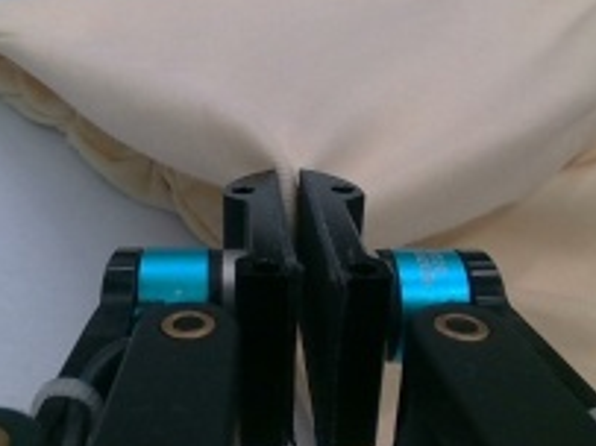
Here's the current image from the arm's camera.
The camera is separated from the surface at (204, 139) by 159mm.
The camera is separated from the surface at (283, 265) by 84mm.
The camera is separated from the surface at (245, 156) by 147mm.
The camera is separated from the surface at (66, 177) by 208mm.
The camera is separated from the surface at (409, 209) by 164mm.
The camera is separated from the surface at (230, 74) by 197mm.
